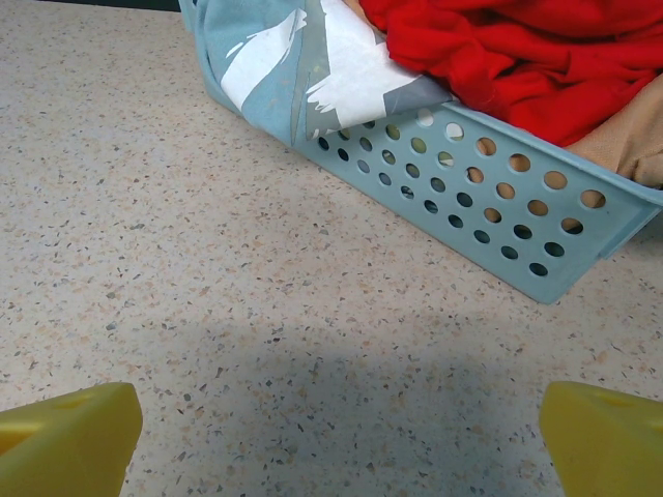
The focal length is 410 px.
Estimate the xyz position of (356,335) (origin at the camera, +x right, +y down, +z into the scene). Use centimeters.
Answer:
(1.1, 3.8, 18.6)

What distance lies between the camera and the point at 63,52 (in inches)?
13.05

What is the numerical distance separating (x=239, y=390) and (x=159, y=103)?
0.23m

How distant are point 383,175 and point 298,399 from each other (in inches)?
4.90

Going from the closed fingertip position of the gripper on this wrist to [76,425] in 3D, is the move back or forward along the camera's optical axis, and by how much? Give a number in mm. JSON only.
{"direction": "back", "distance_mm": 20}

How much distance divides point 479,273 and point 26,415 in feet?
0.64

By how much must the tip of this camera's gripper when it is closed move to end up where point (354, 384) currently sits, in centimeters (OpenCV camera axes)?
(0.8, 2.1, 7.9)

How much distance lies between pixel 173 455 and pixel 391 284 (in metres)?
0.12

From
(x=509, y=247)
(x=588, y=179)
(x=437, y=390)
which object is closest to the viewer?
(x=588, y=179)

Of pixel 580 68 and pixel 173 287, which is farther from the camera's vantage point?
pixel 173 287

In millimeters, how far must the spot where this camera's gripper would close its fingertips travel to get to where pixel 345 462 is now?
75

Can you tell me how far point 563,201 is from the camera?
0.16m

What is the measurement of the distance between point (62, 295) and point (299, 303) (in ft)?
0.37

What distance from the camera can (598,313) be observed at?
0.666 feet

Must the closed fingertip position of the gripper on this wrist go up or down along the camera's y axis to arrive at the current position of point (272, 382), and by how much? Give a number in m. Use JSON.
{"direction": "down", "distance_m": 0.020}

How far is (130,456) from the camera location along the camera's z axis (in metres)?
0.09

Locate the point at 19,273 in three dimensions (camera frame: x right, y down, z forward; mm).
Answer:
(-153, 10, 195)

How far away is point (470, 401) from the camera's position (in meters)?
0.17

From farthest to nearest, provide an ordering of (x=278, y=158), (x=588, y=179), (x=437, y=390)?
1. (x=278, y=158)
2. (x=437, y=390)
3. (x=588, y=179)

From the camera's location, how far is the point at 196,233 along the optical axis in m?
0.22

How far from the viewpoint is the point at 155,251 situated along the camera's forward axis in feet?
0.69

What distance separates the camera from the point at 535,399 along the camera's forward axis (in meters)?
0.17

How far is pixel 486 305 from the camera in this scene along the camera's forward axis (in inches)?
7.92

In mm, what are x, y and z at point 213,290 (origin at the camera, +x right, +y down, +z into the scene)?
(-58, 18, 197)

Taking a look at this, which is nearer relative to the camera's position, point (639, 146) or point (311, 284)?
point (639, 146)

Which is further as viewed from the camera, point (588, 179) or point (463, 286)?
point (463, 286)

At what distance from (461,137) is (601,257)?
75 mm
